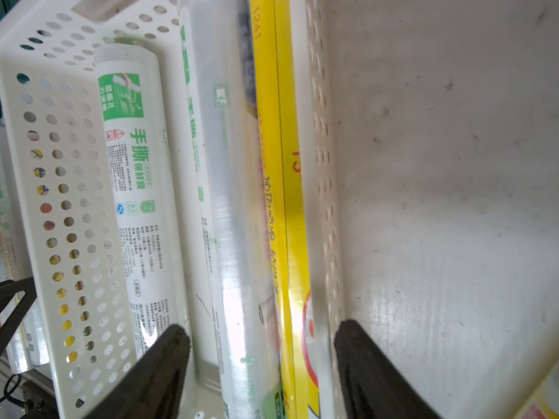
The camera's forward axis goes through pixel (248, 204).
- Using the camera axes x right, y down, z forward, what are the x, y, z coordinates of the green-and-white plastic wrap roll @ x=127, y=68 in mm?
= (-96, -94, 183)
